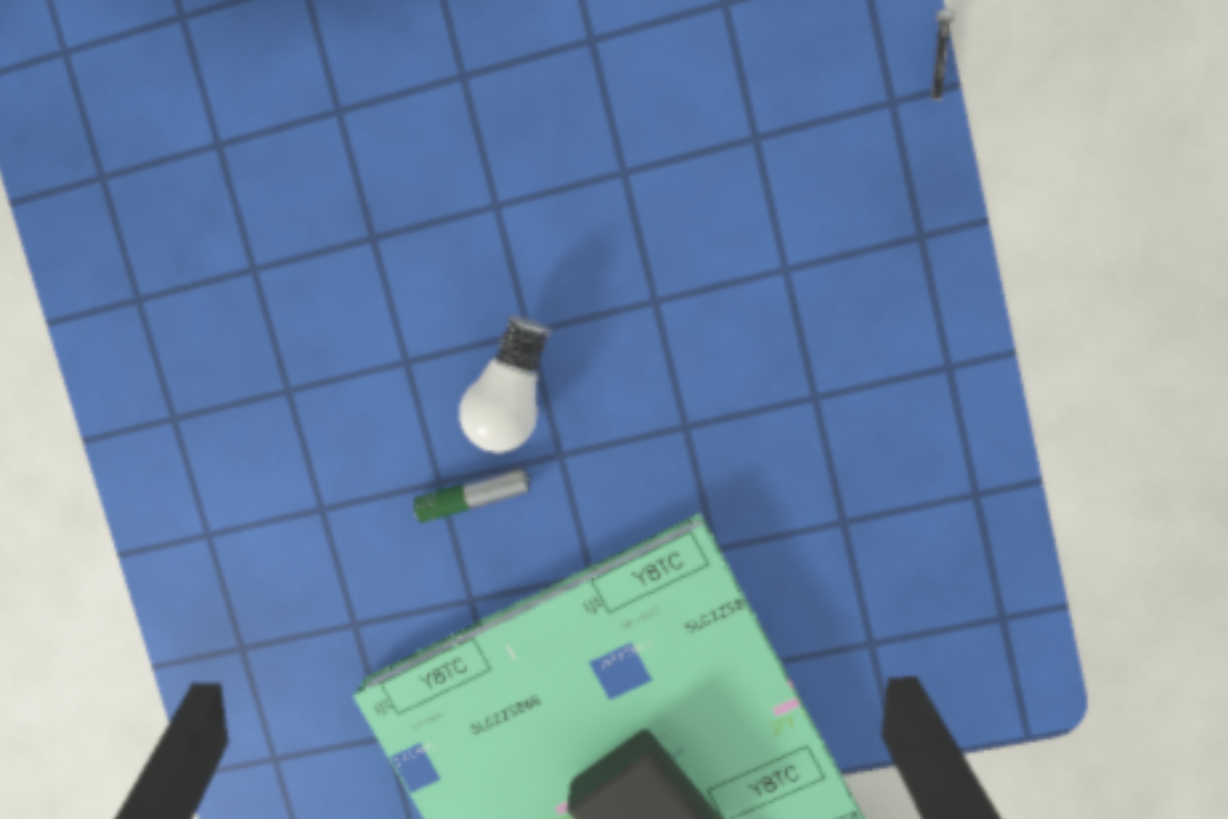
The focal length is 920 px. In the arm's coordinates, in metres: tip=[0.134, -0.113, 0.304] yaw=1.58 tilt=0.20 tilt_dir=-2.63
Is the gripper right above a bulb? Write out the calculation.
Bulb: pixel (507, 388)
Spot straight below the gripper: (610, 392)
Offset right in the picture ≈ -0.035 m
Offset up in the picture ≈ 0.005 m
Picture right, in the arm's axes = (cos(yaw), sin(yaw)) = (cos(1.58), sin(1.58)) = (-0.009, 1.000)
Picture up, in the arm's axes = (-sin(yaw), cos(yaw)) = (-1.000, -0.009)
Move = offset right × picture right + offset up × picture up = -0.035 × (-0.009, 1.000) + 0.005 × (-1.000, -0.009) = (-0.005, -0.035) m
Target = tip + move = (0.134, -0.113) + (-0.005, -0.035) = (0.129, -0.148) m
Length of the move = √((-0.005)² + (-0.035)²) = 0.035 m
Lined up (within 0.02 m)? 0.035 ≥ 0.02, so no
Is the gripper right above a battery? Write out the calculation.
Battery: pixel (473, 494)
Spot straight below the gripper: (610, 392)
Offset right in the picture ≈ -0.050 m
Offset up in the picture ≈ -0.038 m
Picture right, in the arm's axes = (cos(yaw), sin(yaw)) = (cos(1.58), sin(1.58)) = (-0.009, 1.000)
Picture up, in the arm's axes = (-sin(yaw), cos(yaw)) = (-1.000, -0.009)
Move = offset right × picture right + offset up × picture up = -0.050 × (-0.009, 1.000) + (-0.038) × (-1.000, -0.009) = (0.038, -0.050) m
Target = tip + move = (0.134, -0.113) + (0.038, -0.050) = (0.172, -0.163) m
Length of the move = √(0.038² + (-0.050)²) = 0.063 m
Lined up (within 0.02 m)? 0.063 ≥ 0.02, so no
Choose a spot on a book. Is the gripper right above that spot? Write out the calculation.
Book: pixel (714, 714)
Spot straight below the gripper: (610, 392)
Offset right in the picture ≈ 0.040 m
Offset up in the picture ≈ -0.117 m
Picture right, in the arm's axes = (cos(yaw), sin(yaw)) = (cos(1.58), sin(1.58)) = (-0.009, 1.000)
Picture up, in the arm's axes = (-sin(yaw), cos(yaw)) = (-1.000, -0.009)
Move = offset right × picture right + offset up × picture up = 0.040 × (-0.009, 1.000) + (-0.117) × (-1.000, -0.009) = (0.117, 0.041) m
Target = tip + move = (0.134, -0.113) + (0.117, 0.041) = (0.251, -0.072) m
Length of the move = √(0.117² + 0.041²) = 0.124 m
Lined up (within 0.02 m)? 0.124 ≥ 0.02, so no
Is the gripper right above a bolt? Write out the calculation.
Bolt: pixel (942, 51)
Spot straight below the gripper: (610, 392)
Offset right in the picture ≈ 0.113 m
Offset up in the picture ≈ 0.121 m
Picture right, in the arm's axes = (cos(yaw), sin(yaw)) = (cos(1.58), sin(1.58)) = (-0.009, 1.000)
Picture up, in the arm's axes = (-sin(yaw), cos(yaw)) = (-1.000, -0.009)
Move = offset right × picture right + offset up × picture up = 0.113 × (-0.009, 1.000) + 0.121 × (-1.000, -0.009) = (-0.122, 0.112) m
Target = tip + move = (0.134, -0.113) + (-0.122, 0.112) = (0.012, -0.001) m
Length of the move = √((-0.122)² + 0.112²) = 0.166 m
Lined up (within 0.02 m)? 0.166 ≥ 0.02, so no
